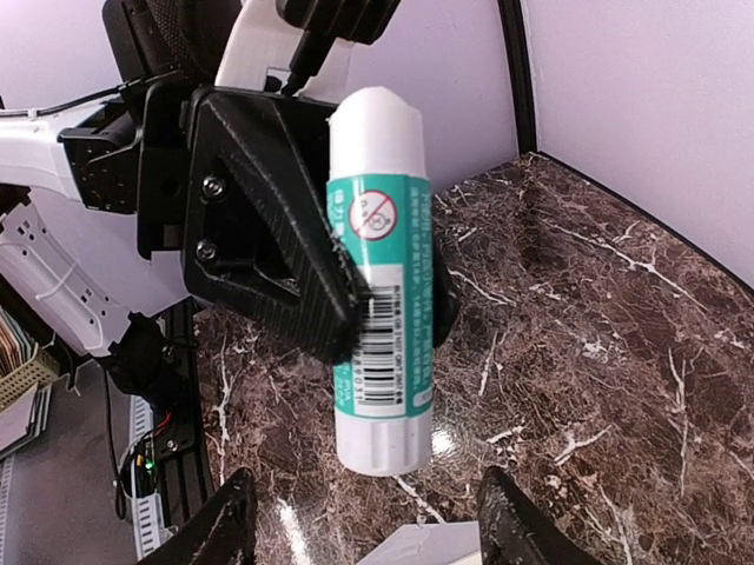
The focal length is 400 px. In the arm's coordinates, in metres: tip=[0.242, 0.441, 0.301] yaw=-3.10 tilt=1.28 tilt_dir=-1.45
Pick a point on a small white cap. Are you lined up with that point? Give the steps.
Small white cap: pixel (375, 128)
Where the gripper would land if lowered straight down: (367, 487)
Offset right in the picture ≈ 0.019 m
Offset up in the picture ≈ 0.047 m
Picture right, in the arm's axes = (cos(yaw), sin(yaw)) = (cos(-3.10), sin(-3.10)) = (-0.999, -0.042)
Picture up, in the arm's axes = (-sin(yaw), cos(yaw)) = (0.042, -0.999)
Move = offset right × picture right + offset up × picture up = 0.019 × (-0.999, -0.042) + 0.047 × (0.042, -0.999) = (-0.017, -0.048) m
Goal = tip + move = (0.242, 0.441) + (-0.017, -0.048) = (0.225, 0.393) m
Length of the move = √((-0.017)² + (-0.048)²) = 0.051 m
Lined up (within 0.02 m)? 0.051 ≥ 0.02, so no
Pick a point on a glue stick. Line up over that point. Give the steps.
Glue stick: pixel (378, 187)
Where the gripper would land if lowered straight down: (367, 487)
Offset right in the picture ≈ 0.018 m
Offset up in the picture ≈ 0.038 m
Picture right, in the arm's axes = (cos(yaw), sin(yaw)) = (cos(-3.10), sin(-3.10)) = (-0.999, -0.042)
Picture up, in the arm's axes = (-sin(yaw), cos(yaw)) = (0.042, -0.999)
Move = offset right × picture right + offset up × picture up = 0.018 × (-0.999, -0.042) + 0.038 × (0.042, -0.999) = (-0.016, -0.039) m
Goal = tip + move = (0.242, 0.441) + (-0.016, -0.039) = (0.226, 0.402) m
Length of the move = √((-0.016)² + (-0.039)²) = 0.042 m
Lined up to begin with (within 0.02 m)? 0.042 ≥ 0.02, so no
